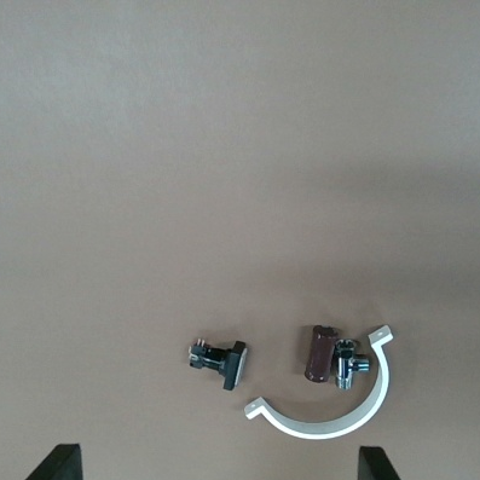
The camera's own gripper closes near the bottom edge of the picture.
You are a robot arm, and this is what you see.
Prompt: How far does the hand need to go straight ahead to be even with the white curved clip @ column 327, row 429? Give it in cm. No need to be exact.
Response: The remaining forward travel before the fingers are even with the white curved clip @ column 327, row 429 is 41 centimeters.

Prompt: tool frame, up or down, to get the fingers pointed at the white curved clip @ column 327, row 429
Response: In the gripper's frame, the vertical direction toward the white curved clip @ column 327, row 429 is down.

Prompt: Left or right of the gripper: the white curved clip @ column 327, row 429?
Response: Relative to the end effector, the white curved clip @ column 327, row 429 falls on the right.

